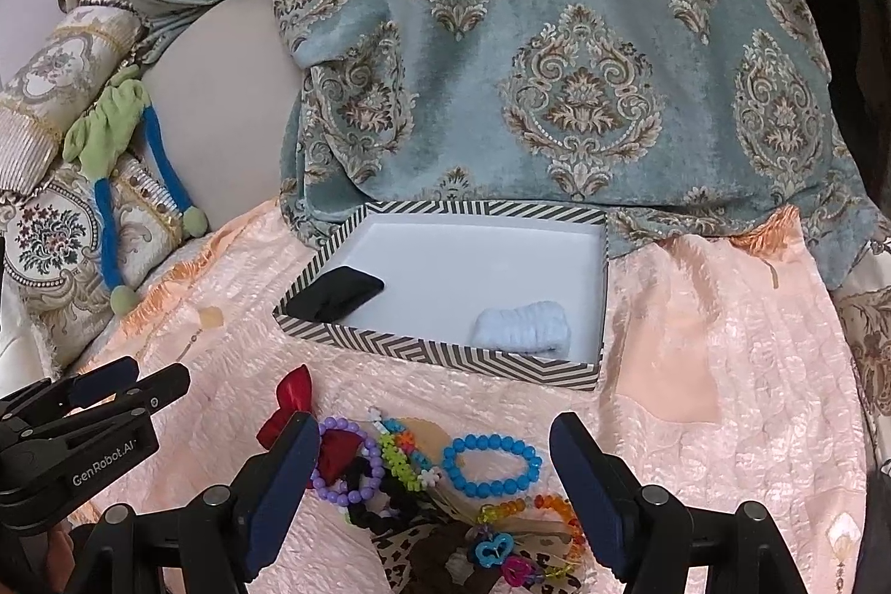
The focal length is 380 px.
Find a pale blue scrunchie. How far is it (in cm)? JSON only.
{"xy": [533, 329], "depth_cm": 29.9}
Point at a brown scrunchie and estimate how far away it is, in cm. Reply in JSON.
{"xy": [430, 589], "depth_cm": 17.9}
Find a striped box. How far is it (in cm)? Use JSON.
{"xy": [580, 376], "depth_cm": 27.5}
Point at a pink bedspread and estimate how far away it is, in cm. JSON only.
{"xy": [726, 398], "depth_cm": 24.0}
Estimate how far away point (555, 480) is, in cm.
23.7
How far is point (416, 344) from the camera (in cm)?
32.1
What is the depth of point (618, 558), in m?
0.061
